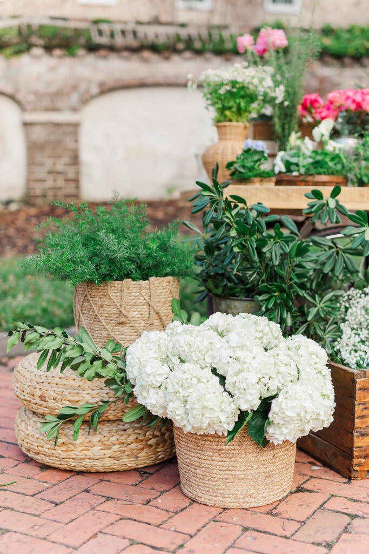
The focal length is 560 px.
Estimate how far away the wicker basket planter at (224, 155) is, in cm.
346.1
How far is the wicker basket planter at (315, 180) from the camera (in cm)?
307.8
